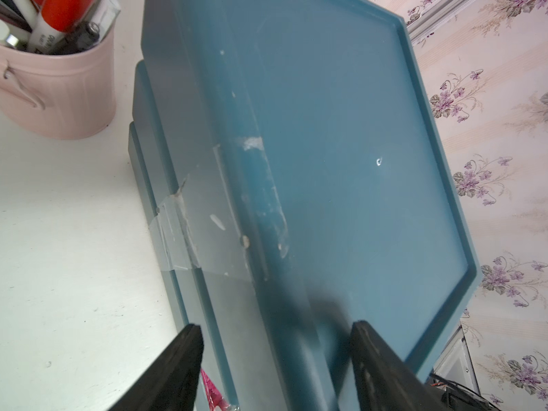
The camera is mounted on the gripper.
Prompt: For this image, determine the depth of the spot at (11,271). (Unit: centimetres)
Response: Around 19.6 cm.

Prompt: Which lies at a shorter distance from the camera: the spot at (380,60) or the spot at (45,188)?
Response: The spot at (380,60).

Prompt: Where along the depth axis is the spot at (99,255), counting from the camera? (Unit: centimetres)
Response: Around 22.9 cm.

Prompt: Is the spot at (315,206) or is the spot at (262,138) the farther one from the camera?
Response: The spot at (315,206).

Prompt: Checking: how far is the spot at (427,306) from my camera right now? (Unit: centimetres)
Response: Around 13.9 cm.

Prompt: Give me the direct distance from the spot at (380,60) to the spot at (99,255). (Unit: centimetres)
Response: Around 29.3 cm.

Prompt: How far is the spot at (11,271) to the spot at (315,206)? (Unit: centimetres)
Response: Around 26.1 cm.

